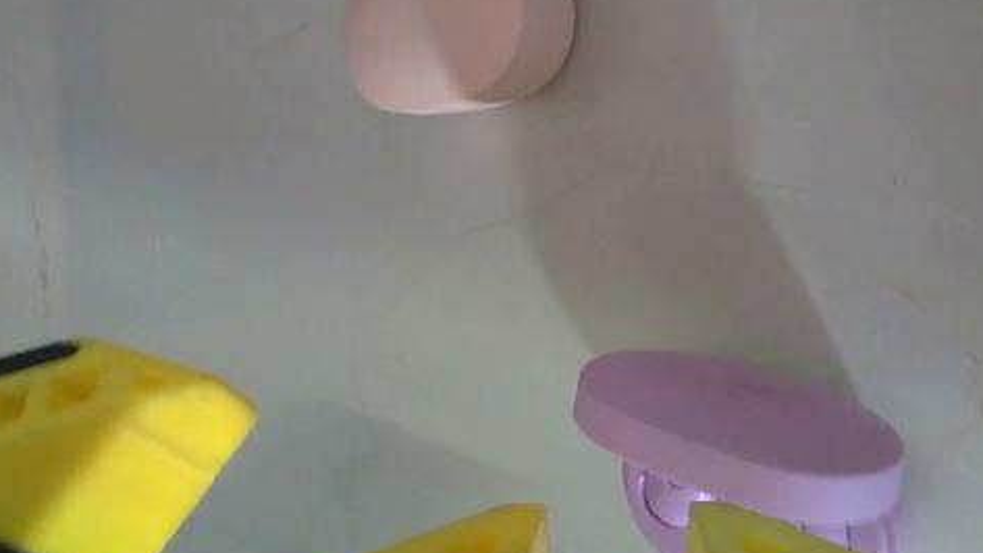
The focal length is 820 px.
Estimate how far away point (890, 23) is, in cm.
15.4
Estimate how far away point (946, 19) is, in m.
0.149
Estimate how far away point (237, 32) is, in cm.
26.6
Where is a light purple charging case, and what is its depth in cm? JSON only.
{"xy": [701, 427], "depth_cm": 13.2}
